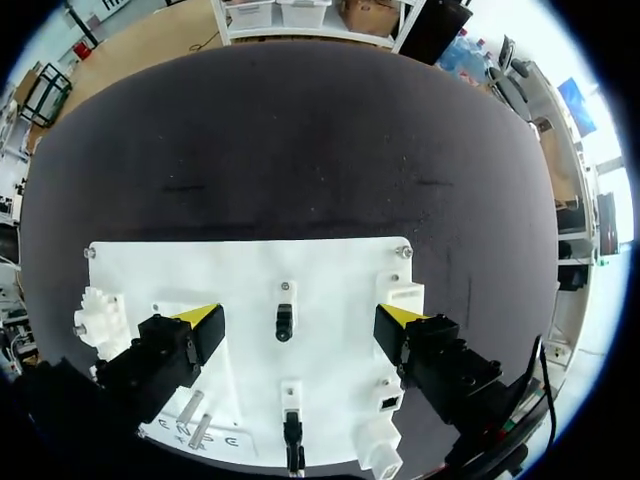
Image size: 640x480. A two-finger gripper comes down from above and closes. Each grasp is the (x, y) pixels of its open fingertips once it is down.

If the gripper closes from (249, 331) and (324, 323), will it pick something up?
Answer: Yes

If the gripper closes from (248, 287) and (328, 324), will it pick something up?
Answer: Yes

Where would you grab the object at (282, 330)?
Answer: [[261, 311], [311, 314]]

